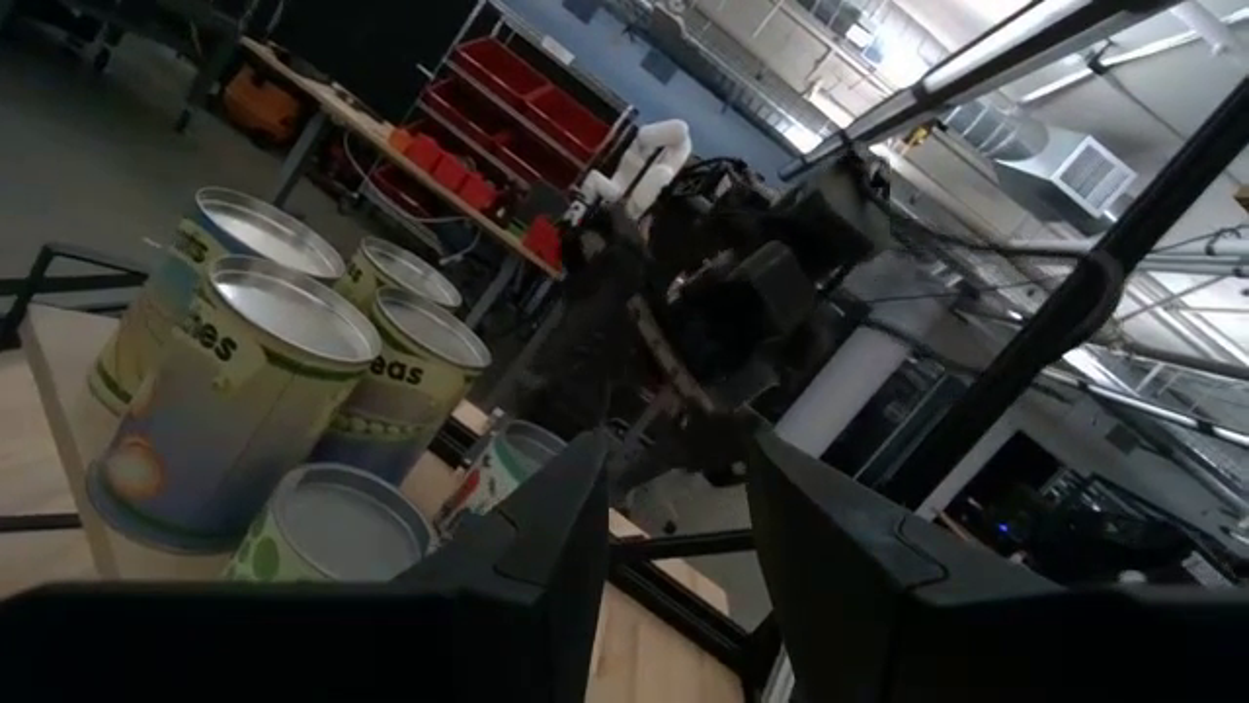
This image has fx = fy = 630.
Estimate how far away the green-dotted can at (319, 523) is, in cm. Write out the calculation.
True span ≈ 6.4 cm
Opposite edges: (252, 523), (428, 523)
Span in the image = 428 − 252 = 176 px
Depth = focal length × true span / span in the image = 630 × 6.4 / 176 = 22.9 cm
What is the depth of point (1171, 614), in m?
0.035
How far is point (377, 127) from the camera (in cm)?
296.5
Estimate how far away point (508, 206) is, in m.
2.938
